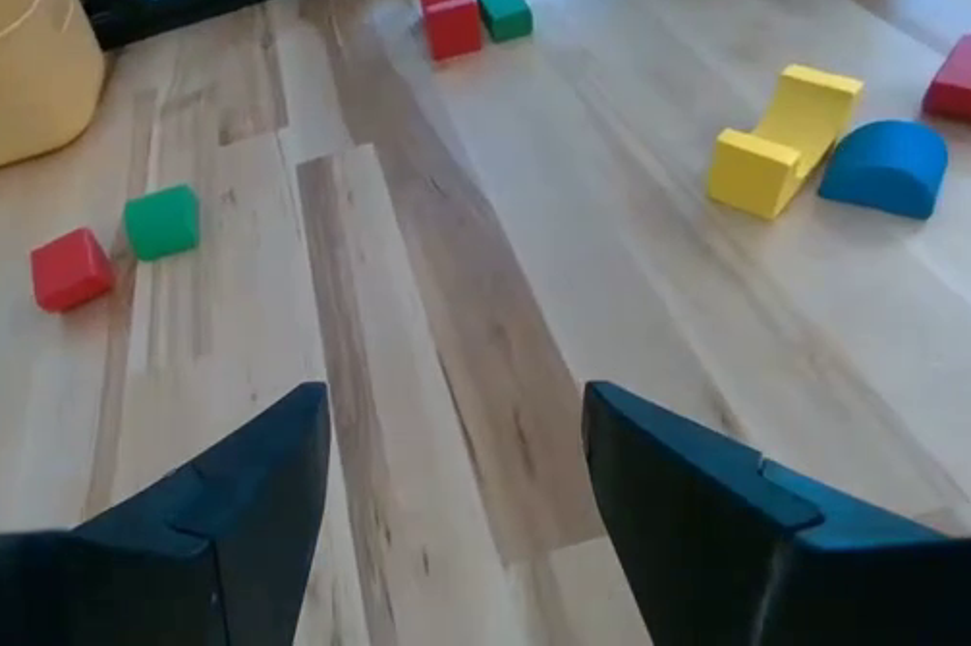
Question: Using the small green block located at (504, 8) as the anchor, which vertical direction in the image is the blue block located at (890, 157)? Answer up or down.
Answer: Down

Question: Does a move to the right take the gripper away from the small green cube located at (163, 213)? (yes/no)
Answer: Yes

Question: In this photo, with respect to the yellow block located at (767, 161), does the red cube located at (72, 270) appear left or right?
Answer: Left

Question: in the image, relative to the blue block located at (890, 157), is the small green cube located at (163, 213) left or right?
Answer: Left

Question: left or right: which way does the small green block located at (504, 8) go to reach the yellow block located at (767, 161)?
Answer: Right

Question: Does moving the small green block located at (504, 8) to where the yellow block located at (767, 161) is mean moving it farther from the camera or closer to the camera?
Answer: Closer

Question: Taking the small green block located at (504, 8) as the reference, is the blue block located at (890, 157) closer or farther from the camera's point of view?
Answer: Closer

Question: To get to the red cube located at (72, 270), what vertical direction in the photo does the yellow block located at (767, 161) need to move in?
Answer: Down

